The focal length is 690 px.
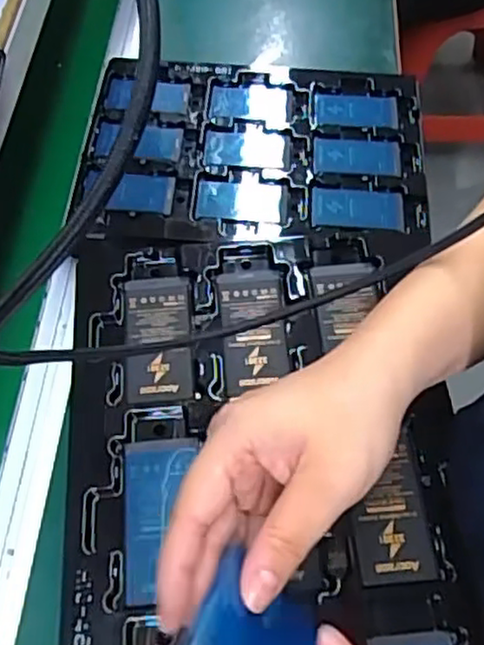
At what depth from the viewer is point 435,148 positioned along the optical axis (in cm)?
145.0

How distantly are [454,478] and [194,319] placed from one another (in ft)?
0.581

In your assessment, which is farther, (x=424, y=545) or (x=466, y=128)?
(x=466, y=128)

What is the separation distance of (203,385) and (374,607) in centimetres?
14.7

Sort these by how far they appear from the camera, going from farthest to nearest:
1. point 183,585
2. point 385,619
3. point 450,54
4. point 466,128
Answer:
point 450,54
point 466,128
point 385,619
point 183,585

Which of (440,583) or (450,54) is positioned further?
(450,54)

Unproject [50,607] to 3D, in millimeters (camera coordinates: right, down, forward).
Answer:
(-141, 205, 539)

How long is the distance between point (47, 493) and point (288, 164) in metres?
0.352

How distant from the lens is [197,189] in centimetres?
63.0

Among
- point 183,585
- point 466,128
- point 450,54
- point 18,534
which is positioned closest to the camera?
point 183,585

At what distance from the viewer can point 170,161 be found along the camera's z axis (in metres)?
0.641

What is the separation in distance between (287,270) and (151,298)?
9.1cm

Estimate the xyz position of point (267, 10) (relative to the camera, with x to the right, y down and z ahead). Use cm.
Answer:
(3.1, -36.5, 76.9)

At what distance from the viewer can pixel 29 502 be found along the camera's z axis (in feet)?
1.820

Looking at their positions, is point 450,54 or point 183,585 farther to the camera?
point 450,54

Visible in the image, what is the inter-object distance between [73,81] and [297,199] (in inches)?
13.19

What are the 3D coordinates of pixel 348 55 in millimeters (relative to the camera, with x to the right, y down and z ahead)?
(117, -293, 727)

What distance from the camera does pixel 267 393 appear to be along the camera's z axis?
0.298 metres

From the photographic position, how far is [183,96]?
0.677 metres

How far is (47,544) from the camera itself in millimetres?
552

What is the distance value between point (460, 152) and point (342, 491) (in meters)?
1.311

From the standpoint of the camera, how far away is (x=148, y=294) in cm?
45.3

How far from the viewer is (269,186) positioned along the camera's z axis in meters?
0.631
